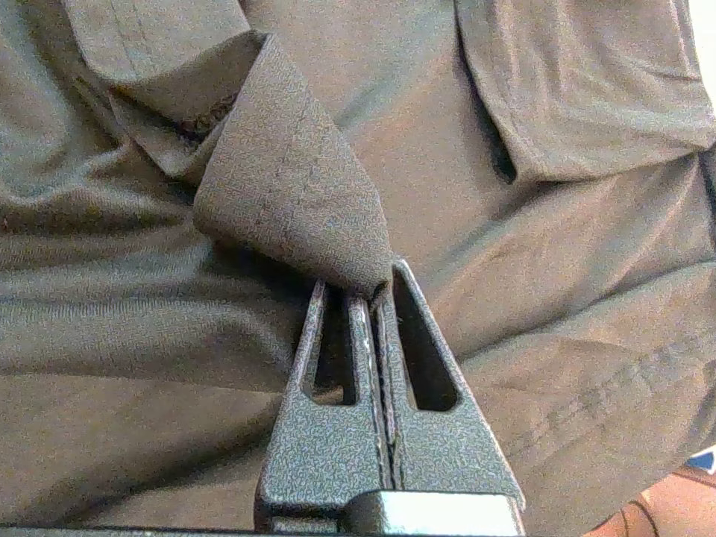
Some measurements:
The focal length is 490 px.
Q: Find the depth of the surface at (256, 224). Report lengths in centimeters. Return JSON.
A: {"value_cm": 12.5}
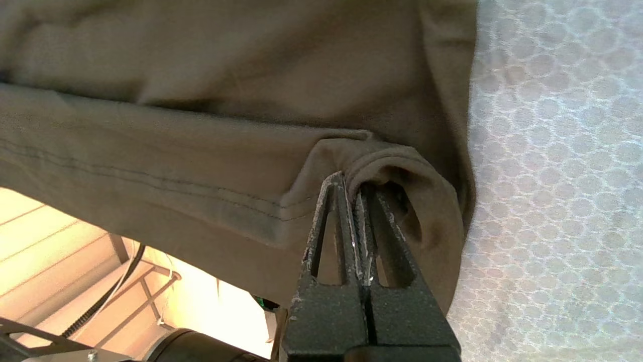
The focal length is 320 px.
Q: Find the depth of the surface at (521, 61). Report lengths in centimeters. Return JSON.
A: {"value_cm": 11.0}
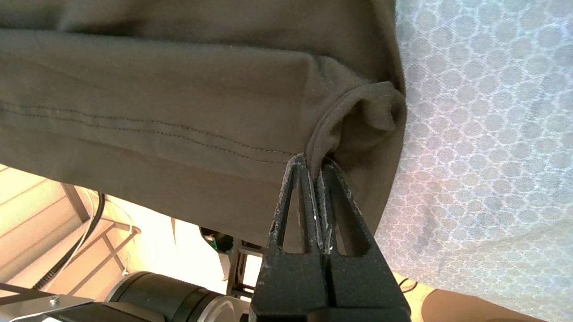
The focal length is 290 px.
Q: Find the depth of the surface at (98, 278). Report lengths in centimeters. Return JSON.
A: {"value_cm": 153.3}
